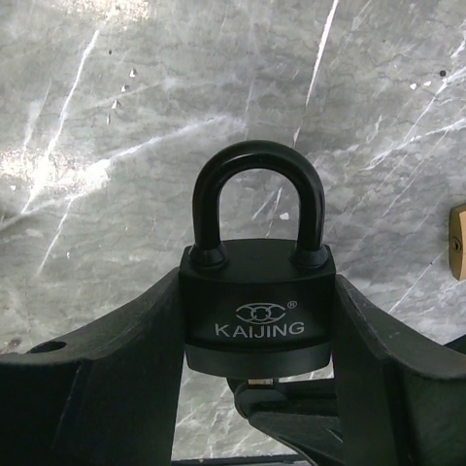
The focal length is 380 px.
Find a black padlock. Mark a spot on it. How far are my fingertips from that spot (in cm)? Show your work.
Where the fingertips would meet: pixel (264, 280), depth ≈ 14.9 cm
Black padlock: pixel (257, 293), depth ≈ 12.2 cm
Ahead = object depth - fingertip depth = 12.2 - 14.9 = -2.7 cm
Right of the fingertips ≈ -0.1 cm
Down from the fingertips ≈ 0.1 cm
Distance = sqrt(ahead^2 + right^2 + down^2) = sqrt((-2.7)^2 + (-0.1)^2 + 0.1^2) = 2.7 cm
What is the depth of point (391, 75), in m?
0.24
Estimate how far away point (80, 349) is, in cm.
7.4
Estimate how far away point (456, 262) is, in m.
0.32
